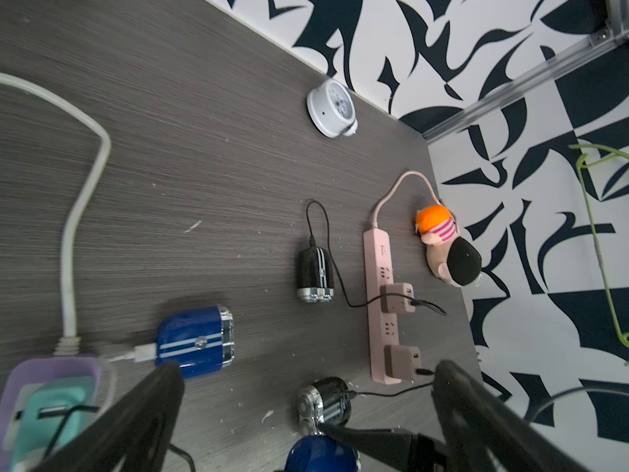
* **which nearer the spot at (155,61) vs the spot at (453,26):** The spot at (155,61).
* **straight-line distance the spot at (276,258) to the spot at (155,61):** 27.3 cm.
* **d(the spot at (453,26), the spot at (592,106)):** 34.9 cm.
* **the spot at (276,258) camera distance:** 35.4 cm.
